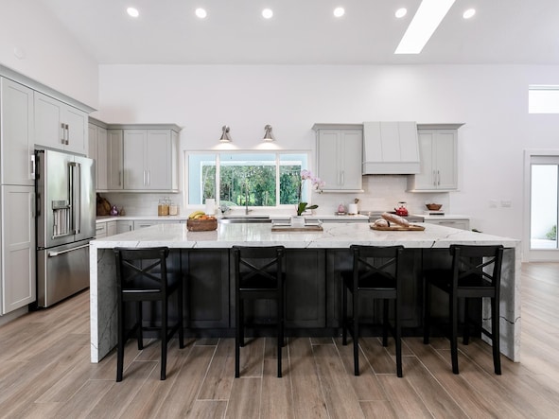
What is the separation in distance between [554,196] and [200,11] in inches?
276

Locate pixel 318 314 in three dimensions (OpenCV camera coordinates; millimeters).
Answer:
(331, 901, 2732)

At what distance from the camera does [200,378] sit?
7.05 feet

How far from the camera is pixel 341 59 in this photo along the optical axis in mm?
5668

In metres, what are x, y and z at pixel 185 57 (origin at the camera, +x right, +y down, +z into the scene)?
(-1.65, -2.68, 5.55)

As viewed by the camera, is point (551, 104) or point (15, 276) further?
point (551, 104)

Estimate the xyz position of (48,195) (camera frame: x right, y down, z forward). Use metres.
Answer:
(-2.53, -0.15, 3.41)

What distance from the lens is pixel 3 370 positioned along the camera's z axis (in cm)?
224

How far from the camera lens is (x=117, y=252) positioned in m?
2.09

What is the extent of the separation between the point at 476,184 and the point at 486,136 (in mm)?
900

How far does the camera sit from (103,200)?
218 inches

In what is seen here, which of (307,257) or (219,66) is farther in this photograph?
(219,66)

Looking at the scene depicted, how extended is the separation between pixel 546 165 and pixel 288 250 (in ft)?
19.9

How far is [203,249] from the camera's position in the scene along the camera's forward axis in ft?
8.70

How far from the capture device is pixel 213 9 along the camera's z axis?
464cm

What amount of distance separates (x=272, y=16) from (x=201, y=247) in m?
4.06

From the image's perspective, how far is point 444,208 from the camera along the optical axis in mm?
5944

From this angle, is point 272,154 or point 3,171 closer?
point 3,171

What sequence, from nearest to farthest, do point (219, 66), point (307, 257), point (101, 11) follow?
1. point (307, 257)
2. point (101, 11)
3. point (219, 66)

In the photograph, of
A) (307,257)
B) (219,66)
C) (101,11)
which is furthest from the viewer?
(219,66)

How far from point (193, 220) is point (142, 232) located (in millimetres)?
456

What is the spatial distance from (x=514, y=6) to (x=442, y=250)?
14.4ft

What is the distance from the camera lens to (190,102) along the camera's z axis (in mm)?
5765
